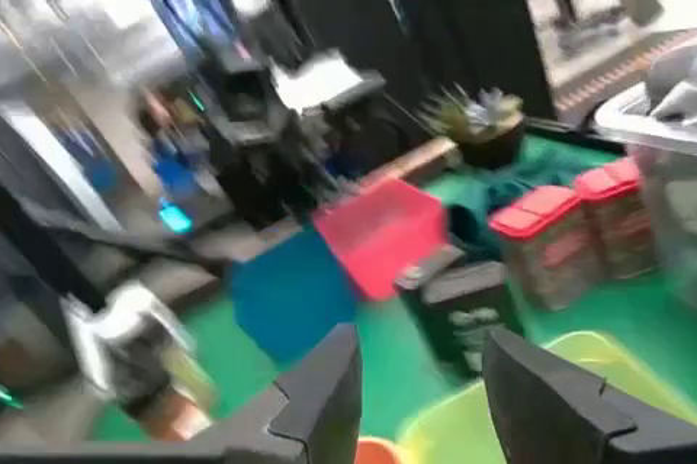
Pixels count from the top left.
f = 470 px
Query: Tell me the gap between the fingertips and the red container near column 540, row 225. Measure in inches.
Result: 10.9 in
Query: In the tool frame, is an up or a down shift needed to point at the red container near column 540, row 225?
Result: down
